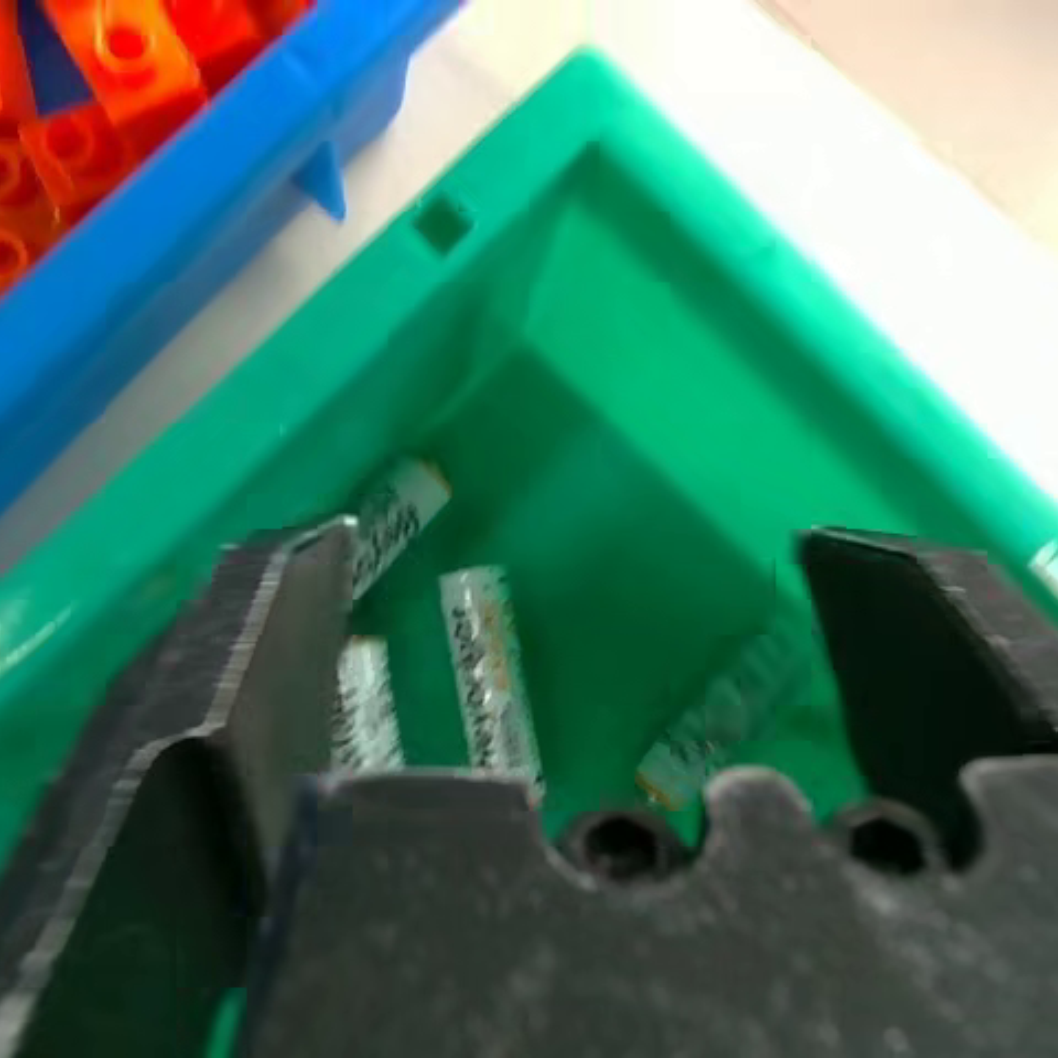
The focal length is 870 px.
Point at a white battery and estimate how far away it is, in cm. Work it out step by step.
Location: (477, 611)
Edges: (456, 688), (521, 676)
Apparent span = √((521 − 456)² + (688 − 676)²) = 66 px
True span ≈ 1.4 cm
Depth = focal length × true span / apparent span = 870 × 1.4 / 66 = 18.5 cm
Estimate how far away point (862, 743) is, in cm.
8.8
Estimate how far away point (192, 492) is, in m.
0.115
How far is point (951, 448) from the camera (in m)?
0.122
